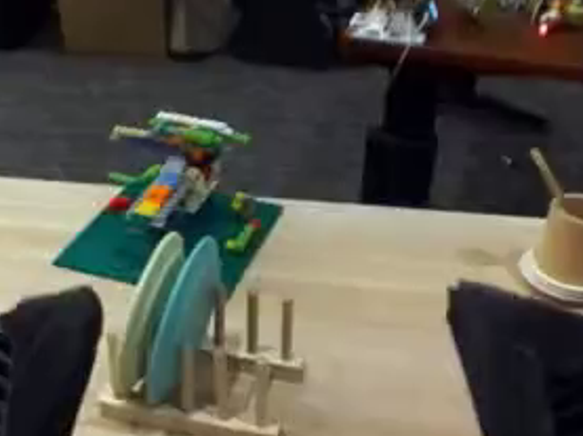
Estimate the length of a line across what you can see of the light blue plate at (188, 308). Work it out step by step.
Real size ~ 11.3 cm
Opposite edges: (154, 403), (213, 238)
Apparent size = sqrt((213 - 154)**2 + (403 - 238)**2) = 175 px
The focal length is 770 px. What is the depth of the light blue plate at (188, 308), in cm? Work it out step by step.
Distance from the camera = focal length * real size / apparent size = 770 * 11.3 / 175 = 49.7 cm
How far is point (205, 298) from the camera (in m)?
0.52
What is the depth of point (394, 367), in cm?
58.0
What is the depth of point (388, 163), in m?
1.63
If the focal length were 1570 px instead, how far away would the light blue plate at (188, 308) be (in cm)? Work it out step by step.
Distance from the camera = focal length * real size / apparent size = 1570 * 11.3 / 175 = 101.4 cm
